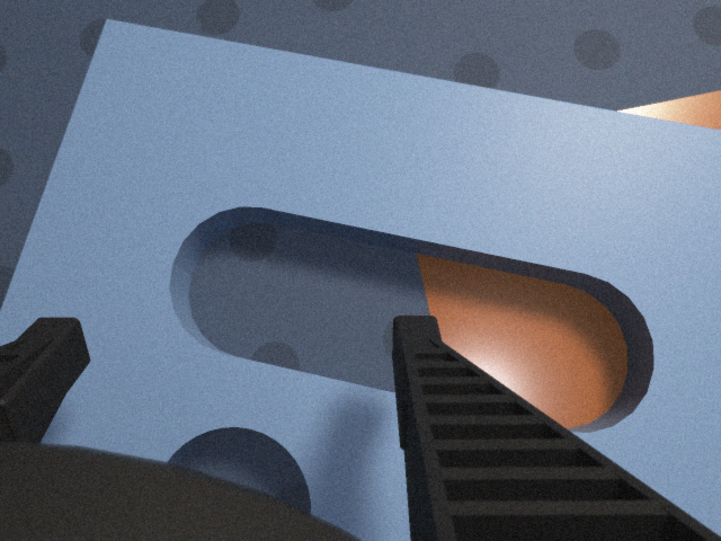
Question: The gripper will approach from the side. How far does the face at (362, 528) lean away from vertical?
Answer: 90°

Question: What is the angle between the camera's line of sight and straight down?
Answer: 13°

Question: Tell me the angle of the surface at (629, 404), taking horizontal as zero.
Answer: 90°

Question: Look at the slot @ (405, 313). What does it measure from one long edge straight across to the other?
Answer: 3.7 centimeters

